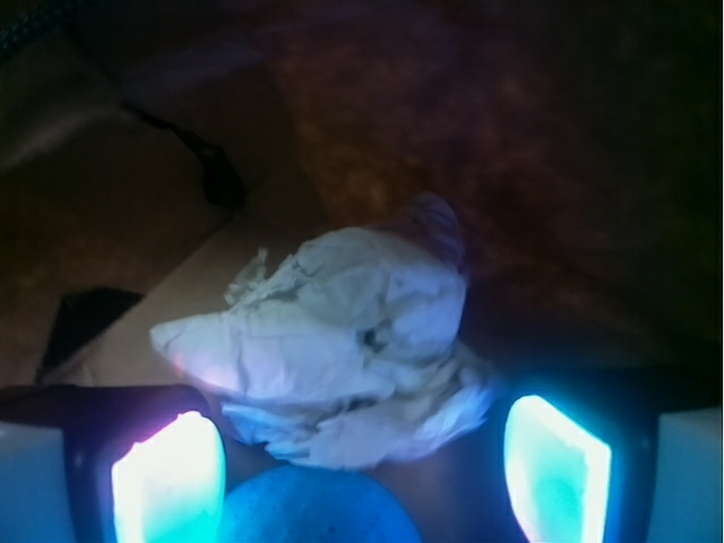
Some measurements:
Depth reading at the point at 330,69, in mm? Reply in plain English.
Answer:
The distance from the camera to the point at 330,69 comes out to 78 mm.
Determine whether the point at 487,391 is located at a distance greater than 28 mm from the camera. Return a boolean.
Answer:
True
ok so the point at 528,59 and the point at 111,279, which one is further away from the camera in this shot
Reply in plain English.
Answer:
Looking at the point at 528,59 and the point at 111,279, the one further back is the point at 111,279.
Check whether the distance from the camera to the point at 440,162 is below 100 mm. Return a boolean.
Answer:
True
how far is it the point at 196,153 to the point at 397,169
Answer in mm. Reply in plain English.
Answer:
Measured point to point, the point at 196,153 and the point at 397,169 are 57 mm apart.
